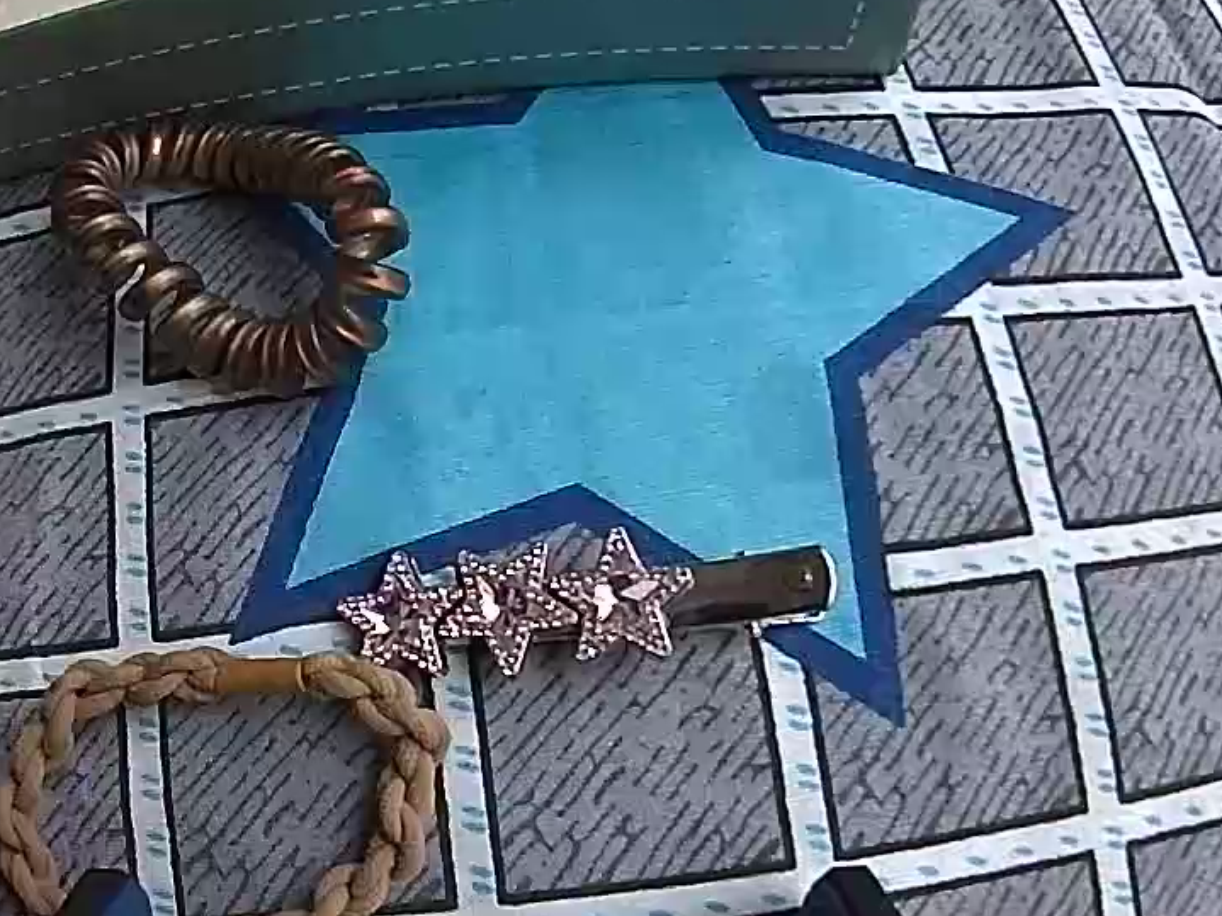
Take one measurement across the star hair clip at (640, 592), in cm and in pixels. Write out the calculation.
Physical span ≈ 6.1 cm
Edges: (350, 625), (831, 571)
Span in the image = √((831 - 350)² + (625 - 571)²) = 484 px
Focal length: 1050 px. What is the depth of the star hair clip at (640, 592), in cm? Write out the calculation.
Distance = focal length · physical span / span in the image = 1050 · 6.1 / 484 = 13.2 cm
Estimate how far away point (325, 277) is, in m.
0.150
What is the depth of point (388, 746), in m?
0.133
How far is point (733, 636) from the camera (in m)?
0.133
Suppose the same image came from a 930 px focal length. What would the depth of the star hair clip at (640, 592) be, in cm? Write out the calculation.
Distance = focal length · physical span / span in the image = 930 · 6.1 / 484 = 11.7 cm
